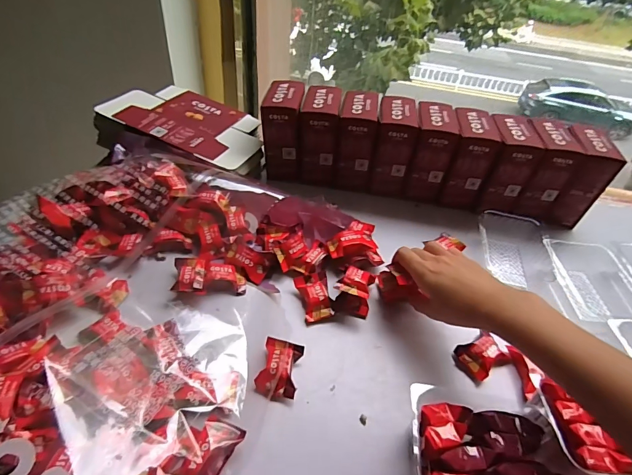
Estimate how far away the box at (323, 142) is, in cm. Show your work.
Edge pixels: (323, 85), (311, 183)
True size ≈ 15.4 cm
Size in the image = √((323 − 311)² + (183 − 85)²) = 99 px
Focal length ≈ 370 px
Distance = focal length × true size ÷ size in the image = 370 × 15.4 ÷ 99 = 57.6 cm
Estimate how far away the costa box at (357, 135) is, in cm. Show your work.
Edge pixels: (361, 91), (350, 190)
True size ≈ 15.5 cm
Size in the image = √((361 − 350)² + (190 − 91)²) = 100 px
Distance = focal length × true size ÷ size in the image = 370 × 15.5 ÷ 100 = 57.4 cm
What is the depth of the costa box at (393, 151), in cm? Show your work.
Edge pixels: (402, 96), (389, 196)
True size ≈ 15.6 cm
Size in the image = √((402 − 389)² + (196 − 96)²) = 101 px
Distance = focal length × true size ÷ size in the image = 370 × 15.6 ÷ 101 = 57.1 cm
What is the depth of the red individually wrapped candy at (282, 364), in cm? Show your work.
Edge pixels: (286, 341), (271, 400)
True size ≈ 5.9 cm
Size in the image = √((286 − 271)² + (400 − 341)²) = 61 px
Distance = focal length × true size ÷ size in the image = 370 × 5.9 ÷ 61 = 35.8 cm
